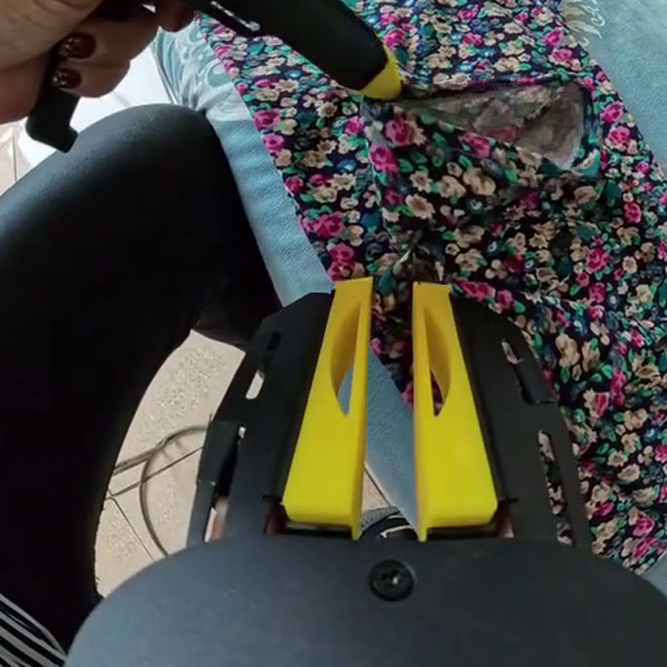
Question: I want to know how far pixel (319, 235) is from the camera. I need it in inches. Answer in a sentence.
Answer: From the lens, pixel (319, 235) is about 9.3 inches away.

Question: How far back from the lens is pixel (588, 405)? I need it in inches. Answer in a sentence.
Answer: Pixel (588, 405) is at a depth of 7.6 inches.

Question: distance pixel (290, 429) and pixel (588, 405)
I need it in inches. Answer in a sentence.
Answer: The actual distance between pixel (290, 429) and pixel (588, 405) is close to 8.0 inches.

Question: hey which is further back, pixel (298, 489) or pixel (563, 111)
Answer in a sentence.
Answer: Of pixel (298, 489) and pixel (563, 111), the one farther from the camera is pixel (563, 111).

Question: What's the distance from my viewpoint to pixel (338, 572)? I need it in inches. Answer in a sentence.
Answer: The camera is separated from pixel (338, 572) by 1.9 inches.

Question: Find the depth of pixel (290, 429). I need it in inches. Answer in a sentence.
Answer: The range from the camera to pixel (290, 429) is 3.0 inches.

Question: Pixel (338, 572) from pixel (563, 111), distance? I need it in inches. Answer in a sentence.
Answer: In the real scene, pixel (338, 572) and pixel (563, 111) are separated by 13.2 inches, point to point.

